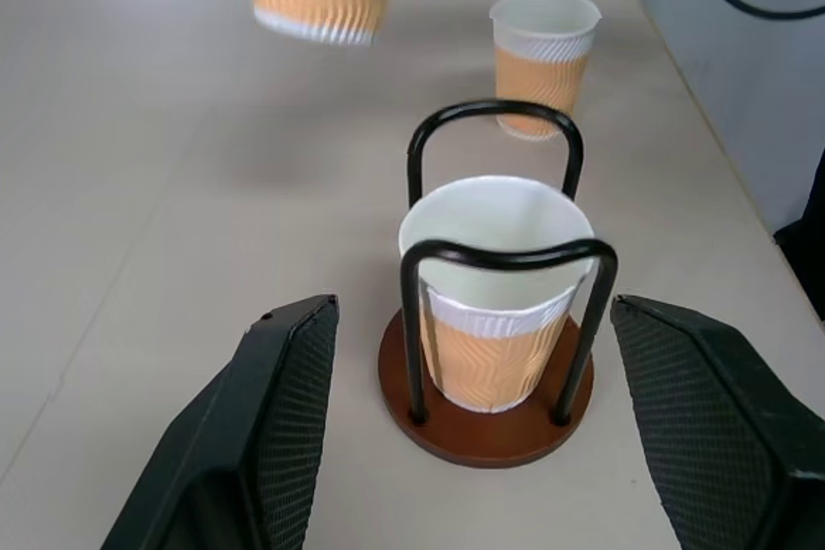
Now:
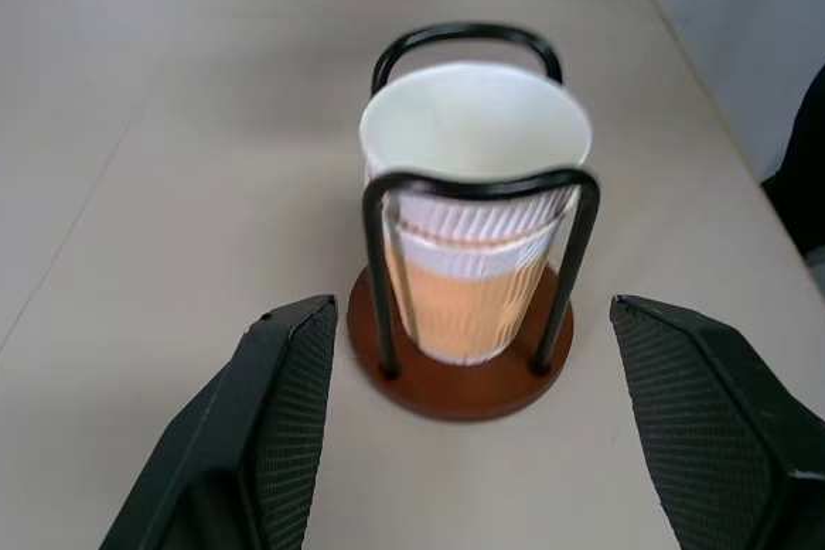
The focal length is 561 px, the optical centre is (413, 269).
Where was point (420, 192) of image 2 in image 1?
[453, 261]
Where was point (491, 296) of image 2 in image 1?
[515, 351]
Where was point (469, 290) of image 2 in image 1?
[495, 346]
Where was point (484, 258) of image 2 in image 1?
[513, 317]
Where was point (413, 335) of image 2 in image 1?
[440, 386]
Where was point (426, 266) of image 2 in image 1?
[457, 324]
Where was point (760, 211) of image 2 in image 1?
[775, 267]
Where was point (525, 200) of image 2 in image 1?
[548, 269]
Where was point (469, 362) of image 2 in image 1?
[493, 411]
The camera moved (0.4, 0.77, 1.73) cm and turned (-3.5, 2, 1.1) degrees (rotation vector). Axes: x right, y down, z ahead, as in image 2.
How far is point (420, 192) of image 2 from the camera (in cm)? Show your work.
Match in image 1: (453, 261)
Lens distortion: small
With the camera's turn undone = (453, 261) rotated by (3.5, -2, -1.1) degrees = (433, 226)
Parallax in y = 226 - 192 = 34 px
Pixels from centre = 226 - 269 = -43 px
Depth = (focal length * move down - pixels from centre * move ahead) / parallax = (561 * 0.77 - (-43) * 1.73) / 34 = (431.97 - (-74.39)) / 34 = 506.36 / 34 = 14.9 cm
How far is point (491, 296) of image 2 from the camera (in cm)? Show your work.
Match in image 1: (515, 351)
Lens distortion: small
With the camera's turn undone = (515, 351) rotated by (3.5, -2, -1.1) degrees = (495, 314)
Parallax in y = 314 - 296 = 18 px
Pixels from centre = 314 - 269 = 45 px
Depth = (focal length * move down - pixels from centre * move ahead) / parallax = (561 * 0.77 - 45 * 1.73) / 18 = (431.97 - 77.85) / 18 = 354.12 / 18 = 19.7 cm
